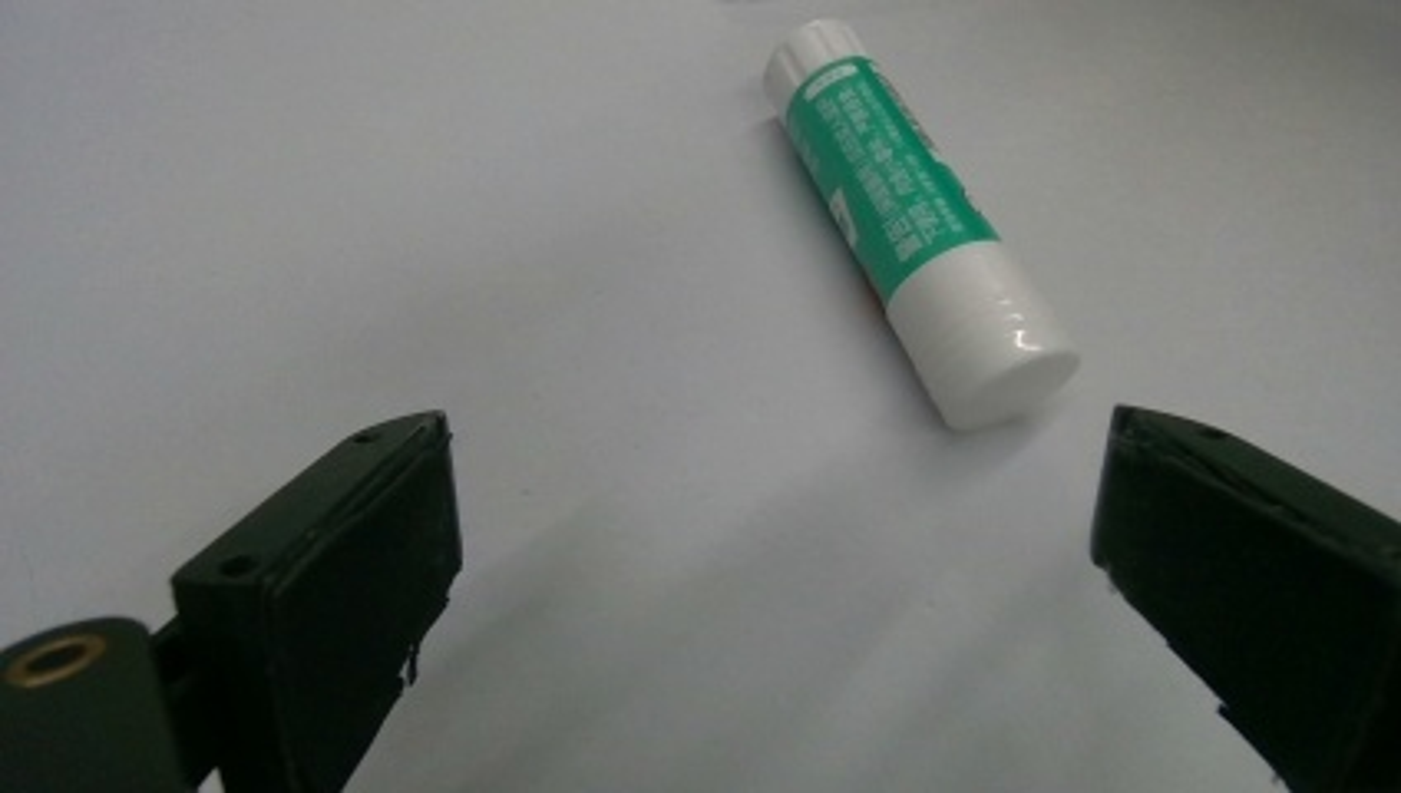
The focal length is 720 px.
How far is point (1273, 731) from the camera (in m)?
0.067
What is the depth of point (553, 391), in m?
0.139
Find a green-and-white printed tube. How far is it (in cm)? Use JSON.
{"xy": [989, 348], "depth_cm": 12.3}
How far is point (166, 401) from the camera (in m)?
0.132
